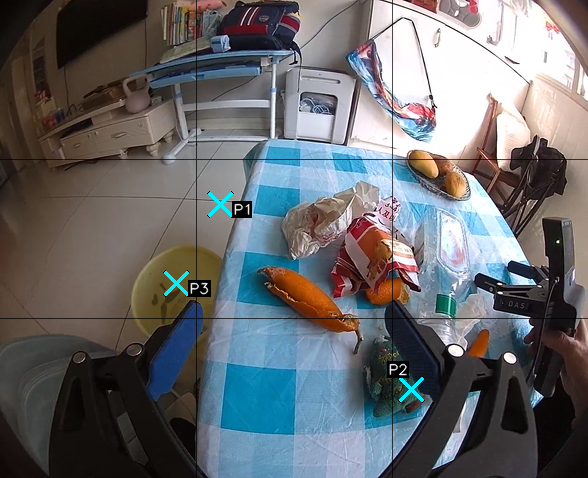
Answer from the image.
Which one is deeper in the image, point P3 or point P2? point P3
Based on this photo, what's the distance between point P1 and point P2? 0.922 meters
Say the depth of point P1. 0.916 meters
